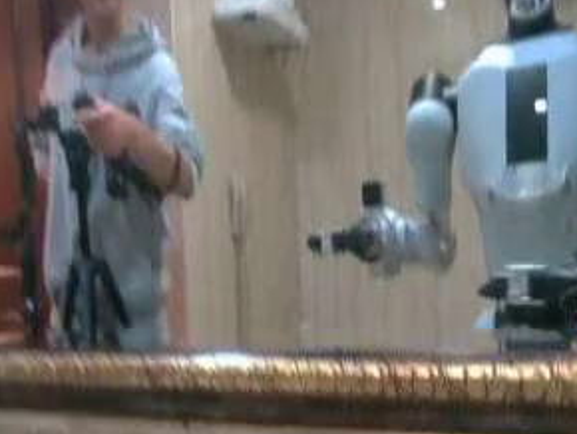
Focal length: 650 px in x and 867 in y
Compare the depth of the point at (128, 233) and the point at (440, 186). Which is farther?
The point at (128, 233).
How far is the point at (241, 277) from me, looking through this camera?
About 220 centimeters.
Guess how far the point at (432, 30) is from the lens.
About 241 centimeters.
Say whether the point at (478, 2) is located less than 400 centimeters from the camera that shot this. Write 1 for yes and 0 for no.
1
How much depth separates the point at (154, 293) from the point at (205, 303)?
About 52 centimeters.
